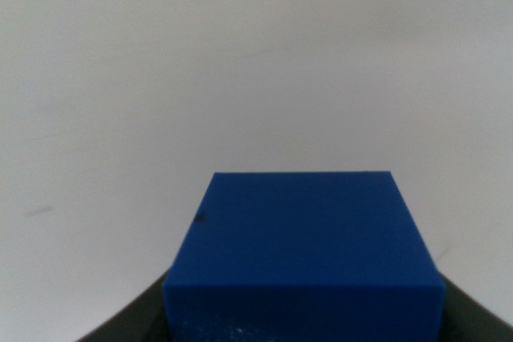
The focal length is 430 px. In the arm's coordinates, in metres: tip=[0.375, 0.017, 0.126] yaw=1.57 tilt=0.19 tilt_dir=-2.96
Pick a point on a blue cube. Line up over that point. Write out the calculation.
Blue cube: at (305, 248)
Spot straight below the gripper: (297, 289)
Offset right in the picture ≈ 0.002 m
Offset up in the picture ≈ 0.016 m
Picture right, in the arm's axes = (cos(yaw), sin(yaw)) = (cos(1.57), sin(1.57)) = (0.001, 1.000)
Picture up, in the arm's axes = (-sin(yaw), cos(yaw)) = (-1.000, 0.001)
Move = offset right × picture right + offset up × picture up = 0.002 × (0.001, 1.000) + 0.016 × (-1.000, 0.001) = (-0.016, 0.002) m
Target = tip + move = (0.375, 0.017) + (-0.016, 0.002) = (0.359, 0.019) m
Length of the move = √((-0.016)² + 0.002²) = 0.016 m
Already lined up (within 0.02 m)? 0.016 < 0.02, so yes
